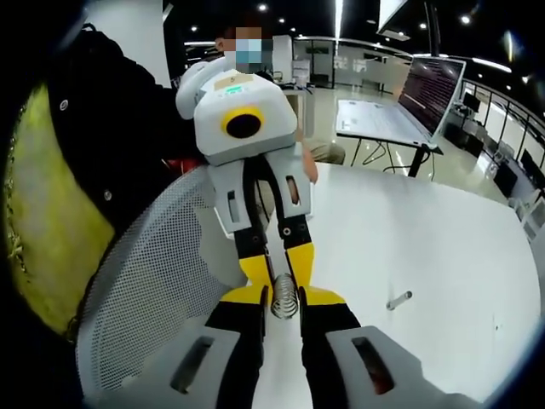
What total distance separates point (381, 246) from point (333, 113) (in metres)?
3.581

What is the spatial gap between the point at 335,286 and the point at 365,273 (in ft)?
0.193

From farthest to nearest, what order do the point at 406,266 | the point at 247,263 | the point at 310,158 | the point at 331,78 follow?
1. the point at 331,78
2. the point at 406,266
3. the point at 310,158
4. the point at 247,263

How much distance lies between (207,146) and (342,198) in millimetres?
342

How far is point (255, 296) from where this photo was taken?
0.091 metres

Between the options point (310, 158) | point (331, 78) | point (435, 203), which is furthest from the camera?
point (331, 78)

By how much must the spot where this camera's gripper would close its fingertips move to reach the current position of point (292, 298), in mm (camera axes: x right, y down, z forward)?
(4, -1, -16)

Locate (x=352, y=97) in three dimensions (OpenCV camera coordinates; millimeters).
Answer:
(1930, -2956, 3912)

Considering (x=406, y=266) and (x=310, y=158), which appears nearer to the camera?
(x=310, y=158)

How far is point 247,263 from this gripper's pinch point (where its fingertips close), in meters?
0.035

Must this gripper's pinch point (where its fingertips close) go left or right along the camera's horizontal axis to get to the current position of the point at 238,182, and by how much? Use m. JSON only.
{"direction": "left", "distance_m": 0.038}

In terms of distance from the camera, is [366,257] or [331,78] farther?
[331,78]

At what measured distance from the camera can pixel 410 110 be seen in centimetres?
39.3

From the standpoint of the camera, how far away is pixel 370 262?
0.279 metres

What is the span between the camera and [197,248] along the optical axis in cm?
23.9

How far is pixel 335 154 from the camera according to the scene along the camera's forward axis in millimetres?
802

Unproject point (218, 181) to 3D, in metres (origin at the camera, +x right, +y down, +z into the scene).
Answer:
(-0.051, -0.021, 0.143)

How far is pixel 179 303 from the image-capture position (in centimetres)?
19.8

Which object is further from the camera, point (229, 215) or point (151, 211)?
point (151, 211)

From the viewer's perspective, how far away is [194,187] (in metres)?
0.232

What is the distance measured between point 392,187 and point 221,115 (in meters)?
0.467

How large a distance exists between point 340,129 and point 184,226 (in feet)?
1.190

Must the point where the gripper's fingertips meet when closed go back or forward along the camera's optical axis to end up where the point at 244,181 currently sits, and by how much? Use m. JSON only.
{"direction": "forward", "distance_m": 0.021}

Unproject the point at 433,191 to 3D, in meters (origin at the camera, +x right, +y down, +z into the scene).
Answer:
(0.464, -0.050, 0.396)

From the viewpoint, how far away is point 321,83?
4805mm

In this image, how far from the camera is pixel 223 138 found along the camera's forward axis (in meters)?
0.110

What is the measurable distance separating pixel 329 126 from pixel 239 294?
117.70 inches
